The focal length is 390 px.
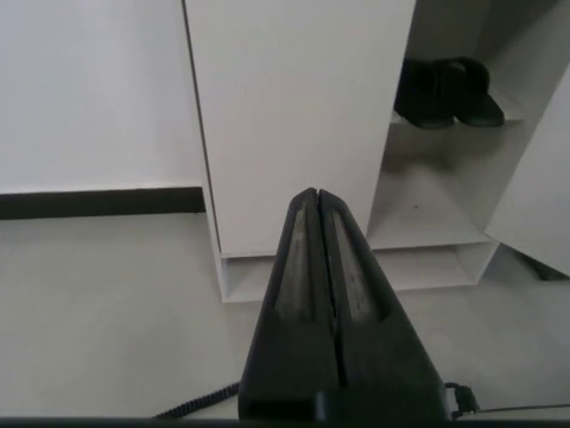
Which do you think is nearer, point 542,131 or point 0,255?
point 542,131

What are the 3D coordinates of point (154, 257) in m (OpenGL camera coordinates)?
(-0.277, -0.092, -0.821)

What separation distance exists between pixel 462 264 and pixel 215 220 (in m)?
0.533

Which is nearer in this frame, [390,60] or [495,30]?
[390,60]

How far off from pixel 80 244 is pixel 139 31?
46.1 cm

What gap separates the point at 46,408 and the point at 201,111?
1.719ft

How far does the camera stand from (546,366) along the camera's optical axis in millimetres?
691

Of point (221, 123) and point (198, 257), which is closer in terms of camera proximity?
point (221, 123)

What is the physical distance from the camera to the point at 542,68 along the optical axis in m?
0.576

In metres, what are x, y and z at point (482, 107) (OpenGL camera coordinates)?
(0.305, 0.164, -0.595)

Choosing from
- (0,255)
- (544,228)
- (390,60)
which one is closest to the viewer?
(390,60)

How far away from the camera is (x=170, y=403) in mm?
628

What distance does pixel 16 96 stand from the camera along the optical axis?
71.4 cm

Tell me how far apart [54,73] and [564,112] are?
2.751ft

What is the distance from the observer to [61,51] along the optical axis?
67.2cm

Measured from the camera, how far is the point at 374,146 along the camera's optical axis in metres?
0.560

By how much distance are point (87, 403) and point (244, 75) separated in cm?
56.8

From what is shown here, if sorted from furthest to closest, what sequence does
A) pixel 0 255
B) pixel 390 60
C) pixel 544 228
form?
pixel 0 255, pixel 544 228, pixel 390 60

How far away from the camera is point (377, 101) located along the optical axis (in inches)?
20.29

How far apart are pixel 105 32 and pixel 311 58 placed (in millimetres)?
412

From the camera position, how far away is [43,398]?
62.0 centimetres

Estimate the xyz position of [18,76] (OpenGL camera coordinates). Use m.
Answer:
(-0.479, 0.246, -0.691)

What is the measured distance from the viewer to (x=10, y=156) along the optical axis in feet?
2.597
